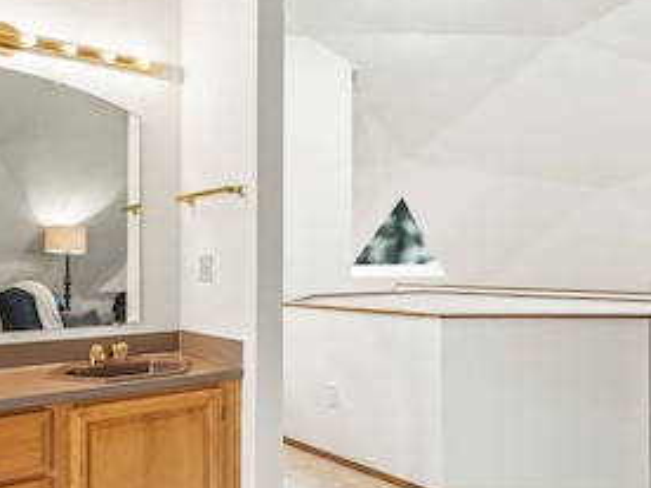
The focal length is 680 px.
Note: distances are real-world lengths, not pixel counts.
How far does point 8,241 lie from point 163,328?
73 centimetres

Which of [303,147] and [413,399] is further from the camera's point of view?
[303,147]

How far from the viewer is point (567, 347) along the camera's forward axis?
11.1 ft

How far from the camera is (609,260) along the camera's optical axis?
6246 mm

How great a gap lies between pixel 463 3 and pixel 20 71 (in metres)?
3.67

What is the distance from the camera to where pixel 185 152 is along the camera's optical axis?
3.06m

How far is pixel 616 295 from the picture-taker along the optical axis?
6.03 metres

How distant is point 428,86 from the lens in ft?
20.7

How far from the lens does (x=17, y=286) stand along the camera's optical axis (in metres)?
2.67

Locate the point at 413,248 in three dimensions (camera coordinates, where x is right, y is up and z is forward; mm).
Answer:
(1008, -50, 7506)

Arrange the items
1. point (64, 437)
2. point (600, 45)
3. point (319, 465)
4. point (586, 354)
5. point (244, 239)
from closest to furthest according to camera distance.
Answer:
point (64, 437), point (244, 239), point (586, 354), point (319, 465), point (600, 45)

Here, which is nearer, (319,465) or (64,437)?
(64,437)

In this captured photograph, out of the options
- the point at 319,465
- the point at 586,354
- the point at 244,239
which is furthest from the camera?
the point at 319,465

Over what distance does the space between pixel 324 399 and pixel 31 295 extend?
6.66 ft

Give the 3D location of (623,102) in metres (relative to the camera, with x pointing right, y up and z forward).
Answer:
(2.51, 1.18, 5.53)

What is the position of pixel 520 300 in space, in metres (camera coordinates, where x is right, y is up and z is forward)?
(1.81, -0.52, 6.15)

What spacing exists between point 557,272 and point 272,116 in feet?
15.4

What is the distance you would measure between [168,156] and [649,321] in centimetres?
249

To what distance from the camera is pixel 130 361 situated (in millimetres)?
2714

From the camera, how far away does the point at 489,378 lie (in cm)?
341

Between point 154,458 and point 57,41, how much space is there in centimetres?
168

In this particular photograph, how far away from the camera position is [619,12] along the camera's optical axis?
5.05 meters

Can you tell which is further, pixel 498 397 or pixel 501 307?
pixel 501 307
